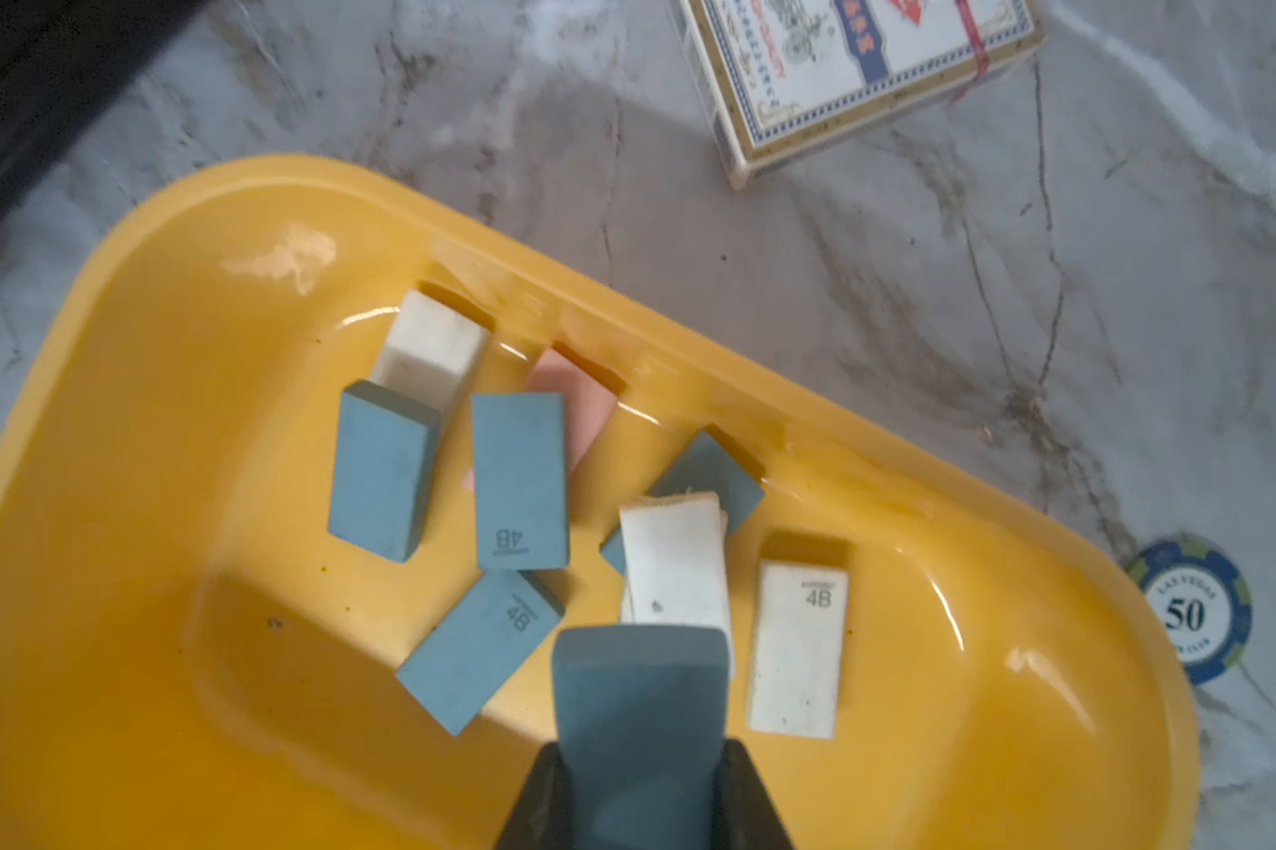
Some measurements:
Measured across, the white eraser seen at (798, 627) comes to 2.4 centimeters.
The distance separating the blue eraser seen at (519, 509) and the blue-grey eraser seen at (482, 642) is roughly 3.9 centimeters.
The width across the blue eraser seen at (519, 509) works out to 2.4 centimeters.
